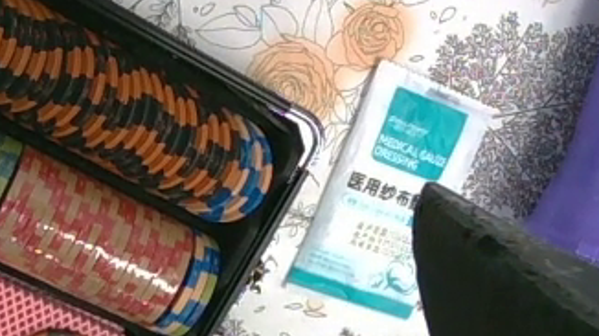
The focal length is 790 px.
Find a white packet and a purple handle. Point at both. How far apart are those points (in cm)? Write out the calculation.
White packet: pixel (421, 123), depth ≈ 32.8 cm
Purple handle: pixel (588, 219), depth ≈ 31.2 cm
Gap across the image ≈ 7.3 cm
Depth gap = 32.8 - 31.2 = 1.6 cm
Distance = √(gap across the image² + depth gap²) = √(7.3² + 1.6²) = 7.5 cm
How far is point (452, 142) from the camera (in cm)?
33.3
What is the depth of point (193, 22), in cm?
30.3
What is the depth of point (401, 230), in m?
0.333
